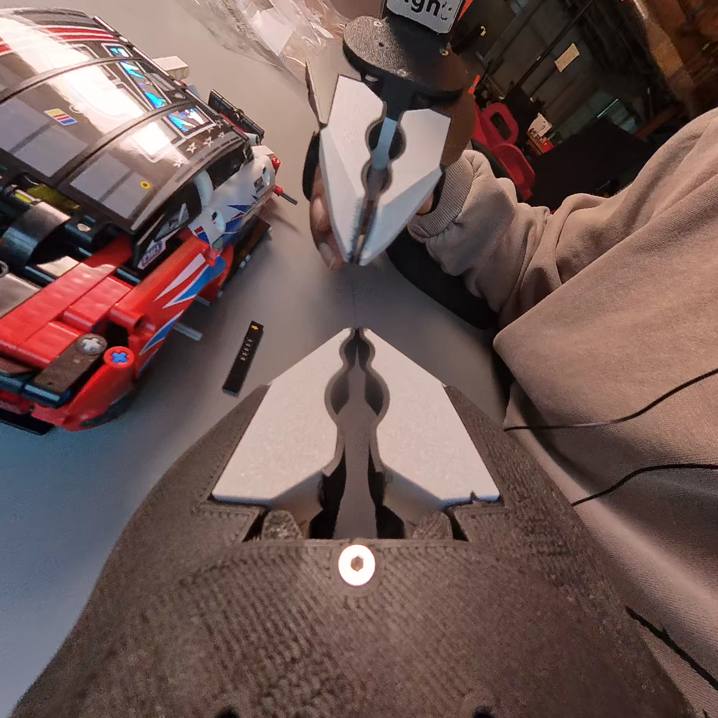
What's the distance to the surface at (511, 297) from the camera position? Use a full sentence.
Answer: From the viewpoint of this photo, the surface at (511, 297) is 37.3 centimeters away.
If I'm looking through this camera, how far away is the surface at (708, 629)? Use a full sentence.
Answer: Looking through the camera, the surface at (708, 629) is about 16.0 centimeters away.
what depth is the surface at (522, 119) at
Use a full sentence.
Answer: From the lens, the surface at (522, 119) is about 386.8 centimeters away.
